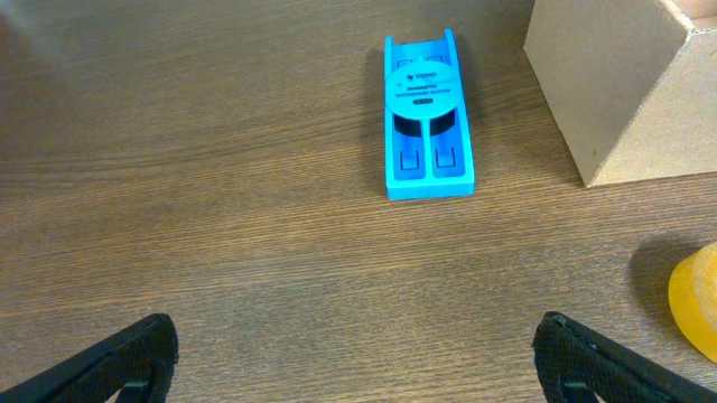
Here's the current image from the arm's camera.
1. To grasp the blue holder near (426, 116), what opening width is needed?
About 52 mm
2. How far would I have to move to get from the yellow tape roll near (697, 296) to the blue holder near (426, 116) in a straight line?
About 161 mm
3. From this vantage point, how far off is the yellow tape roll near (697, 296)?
About 162 mm
